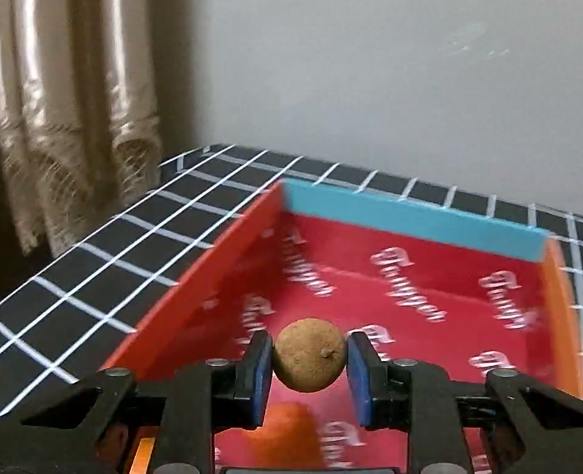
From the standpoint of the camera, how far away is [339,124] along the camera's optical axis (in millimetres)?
482

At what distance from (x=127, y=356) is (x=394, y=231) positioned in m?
0.174

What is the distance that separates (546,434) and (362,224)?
0.216m

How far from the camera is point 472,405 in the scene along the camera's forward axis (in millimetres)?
86

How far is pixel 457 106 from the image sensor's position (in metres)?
0.416

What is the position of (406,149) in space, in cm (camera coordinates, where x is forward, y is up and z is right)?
(45.9, 9.1, 12.0)

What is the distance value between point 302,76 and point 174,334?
0.365 meters

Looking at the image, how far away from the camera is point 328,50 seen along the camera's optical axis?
45.0 centimetres

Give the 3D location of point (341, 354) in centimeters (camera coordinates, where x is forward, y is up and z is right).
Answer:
(12.8, -3.4, 1.4)

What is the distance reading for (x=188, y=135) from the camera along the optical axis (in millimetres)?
579

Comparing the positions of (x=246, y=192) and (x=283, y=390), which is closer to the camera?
(x=283, y=390)

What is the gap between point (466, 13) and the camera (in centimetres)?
37.1

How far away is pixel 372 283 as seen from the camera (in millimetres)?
286

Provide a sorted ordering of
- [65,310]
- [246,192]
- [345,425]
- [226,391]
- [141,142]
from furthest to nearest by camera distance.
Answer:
[141,142], [246,192], [65,310], [345,425], [226,391]

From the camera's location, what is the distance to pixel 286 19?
17.82 inches

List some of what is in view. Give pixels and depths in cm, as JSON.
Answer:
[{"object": "desk", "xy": [55, 294], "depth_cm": 27.1}, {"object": "small brown fruit", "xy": [309, 357], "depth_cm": 12.5}, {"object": "red box", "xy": [421, 227], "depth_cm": 26.4}]
